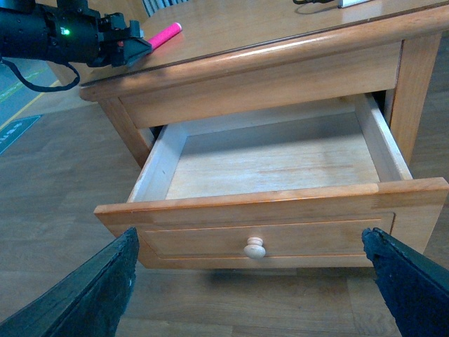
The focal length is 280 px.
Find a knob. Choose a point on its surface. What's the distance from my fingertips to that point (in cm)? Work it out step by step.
Where the fingertips would meet: at (247, 234), depth ≈ 10.0 cm
Knob: at (254, 247), depth ≈ 32.2 cm
Ahead = object depth - fingertip depth = 32.2 - 10.0 = 22.2 cm
Right of the fingertips ≈ 2.6 cm
Down from the fingertips ≈ 6.5 cm
Distance = √(ahead² + right² + down²) = √(22.2² + 2.6² + 6.5²) = 23.3 cm
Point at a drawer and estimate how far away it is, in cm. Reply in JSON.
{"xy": [266, 196], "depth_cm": 28.0}
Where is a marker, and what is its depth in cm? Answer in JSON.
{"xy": [163, 34], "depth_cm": 44.6}
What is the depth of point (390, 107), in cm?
37.1
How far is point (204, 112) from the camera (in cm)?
41.3
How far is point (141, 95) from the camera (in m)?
0.406
